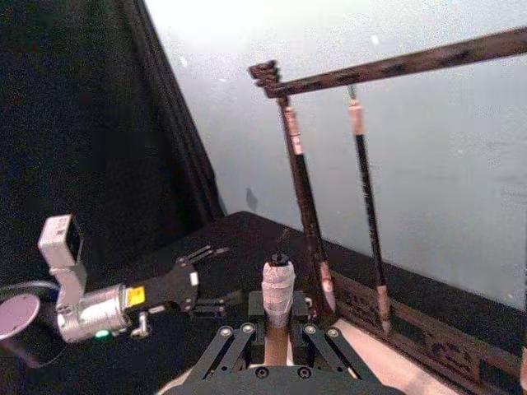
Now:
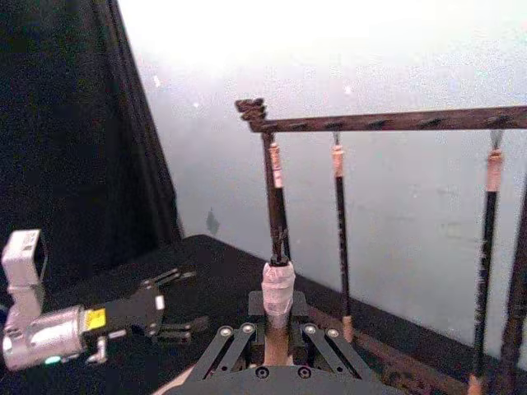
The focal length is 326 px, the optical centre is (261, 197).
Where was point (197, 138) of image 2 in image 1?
[227, 114]
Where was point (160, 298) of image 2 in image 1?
[194, 274]
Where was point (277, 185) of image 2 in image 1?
[297, 152]
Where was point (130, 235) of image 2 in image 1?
[175, 216]
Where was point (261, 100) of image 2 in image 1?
[273, 62]
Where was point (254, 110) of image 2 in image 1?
[267, 74]
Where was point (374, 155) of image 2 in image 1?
[409, 109]
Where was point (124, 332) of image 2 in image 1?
[163, 307]
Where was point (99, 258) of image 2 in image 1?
[148, 239]
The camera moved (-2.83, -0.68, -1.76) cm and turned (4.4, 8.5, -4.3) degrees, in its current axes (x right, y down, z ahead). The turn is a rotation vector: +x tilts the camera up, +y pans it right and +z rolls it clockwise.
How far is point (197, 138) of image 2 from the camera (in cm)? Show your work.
Same point in image 1: (227, 114)
Lens distortion: small
Corrected for the turn = (227, 114) rotated by (-4.4, -8.5, 4.3) degrees = (184, 134)
Parallax in x = 184 - 197 = -13 px
Pixels from centre = 184 - 261 = -77 px
Depth = (focal length * move right - pixels from centre * move ahead) / parallax = (326 * (-2.83) - (-77) * (-1.76)) / (-13) = (-922.58 - 135.52) / (-13) = -1058.1 / (-13) = 81.4 cm
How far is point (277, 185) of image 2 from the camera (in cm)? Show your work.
Same point in image 1: (297, 152)
Lens distortion: small
Corrected for the turn = (297, 152) rotated by (-4.4, -8.5, 4.3) degrees = (251, 178)
Parallax in x = 251 - 277 = -26 px
Pixels from centre = 251 - 261 = -10 px
Depth = (focal length * move right - pixels from centre * move ahead) / parallax = (326 * (-2.83) - (-10) * (-1.76)) / (-26) = (-922.58 - 17.6) / (-26) = -940.18 / (-26) = 36.2 cm
